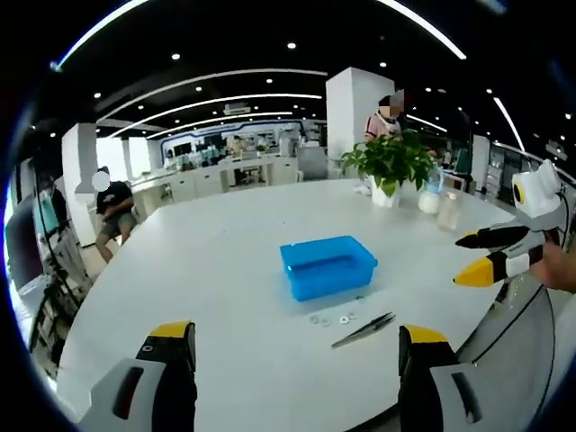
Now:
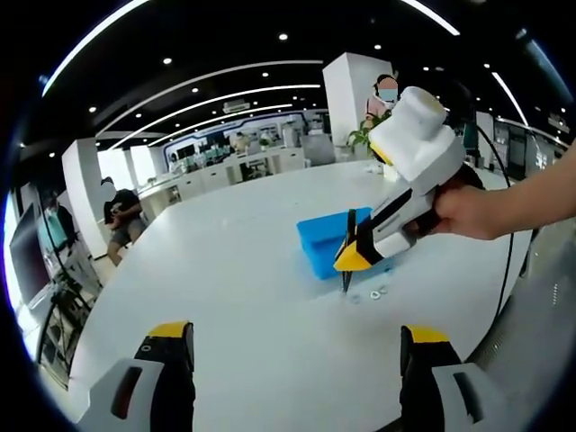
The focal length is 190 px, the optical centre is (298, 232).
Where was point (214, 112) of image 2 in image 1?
[215, 113]
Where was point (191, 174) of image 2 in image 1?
[185, 173]
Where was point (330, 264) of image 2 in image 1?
[307, 288]
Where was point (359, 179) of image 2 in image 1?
[347, 200]
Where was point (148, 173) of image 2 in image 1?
[143, 166]
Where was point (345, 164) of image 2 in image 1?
[336, 181]
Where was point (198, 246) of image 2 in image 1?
[188, 255]
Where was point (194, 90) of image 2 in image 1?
[198, 88]
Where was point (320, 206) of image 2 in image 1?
[306, 227]
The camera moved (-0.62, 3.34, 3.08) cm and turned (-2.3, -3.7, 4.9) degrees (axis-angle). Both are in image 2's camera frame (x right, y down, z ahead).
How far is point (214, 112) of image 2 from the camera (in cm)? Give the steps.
In image 1: (215, 113)
Lens distortion: too large to triangulate
Depth by eye ≈ 418.4 cm
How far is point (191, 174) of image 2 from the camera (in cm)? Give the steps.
In image 1: (185, 173)
Lens distortion: too large to triangulate
Depth by eye ≈ 224.1 cm
